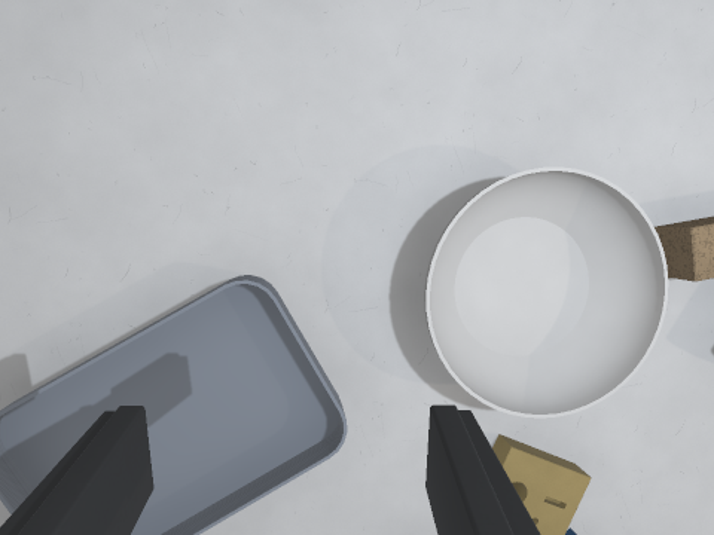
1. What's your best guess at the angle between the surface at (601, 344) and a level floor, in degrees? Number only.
44
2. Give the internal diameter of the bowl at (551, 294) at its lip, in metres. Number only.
0.146
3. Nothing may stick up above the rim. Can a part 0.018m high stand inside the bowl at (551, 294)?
yes
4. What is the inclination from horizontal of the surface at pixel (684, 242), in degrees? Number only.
89
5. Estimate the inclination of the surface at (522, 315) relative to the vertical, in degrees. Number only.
90
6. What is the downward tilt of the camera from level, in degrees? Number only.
80
